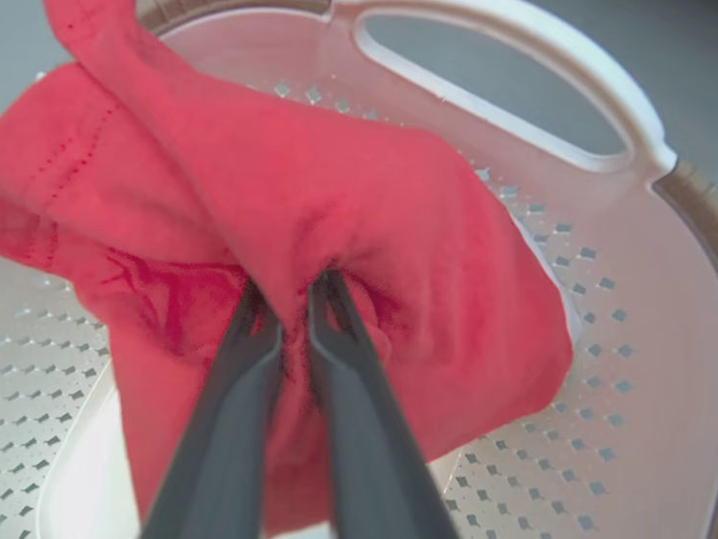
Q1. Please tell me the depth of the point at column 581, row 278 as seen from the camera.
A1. 20.1cm

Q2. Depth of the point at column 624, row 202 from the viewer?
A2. 16.6cm

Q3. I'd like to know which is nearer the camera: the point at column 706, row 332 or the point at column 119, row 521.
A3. the point at column 706, row 332

